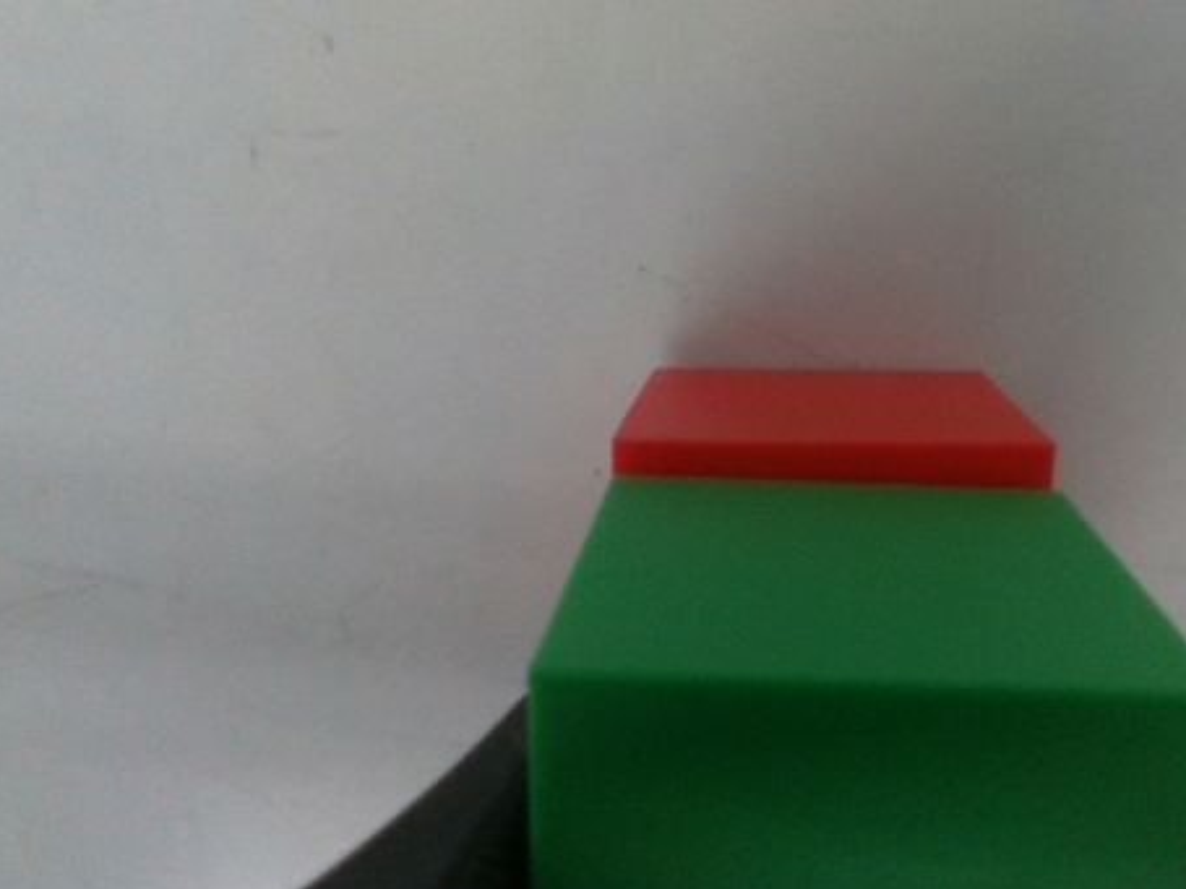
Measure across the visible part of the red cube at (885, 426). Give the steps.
True size ≈ 5.2 cm
Edge pixels: (625, 418), (1044, 431)
Apparent size = √((1044 − 625)² + (431 − 418)²) = 419 px
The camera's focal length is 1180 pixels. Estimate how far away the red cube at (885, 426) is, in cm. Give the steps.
Distance from the camera = focal length × true size / apparent size = 1180 × 5.2 / 419 = 14.6 cm
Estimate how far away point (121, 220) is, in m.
0.17
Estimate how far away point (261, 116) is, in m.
0.17
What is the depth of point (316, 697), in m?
0.18
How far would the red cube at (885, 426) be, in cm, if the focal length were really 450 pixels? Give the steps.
Distance from the camera = focal length × true size / apparent size = 450 × 5.2 / 419 = 5.6 cm
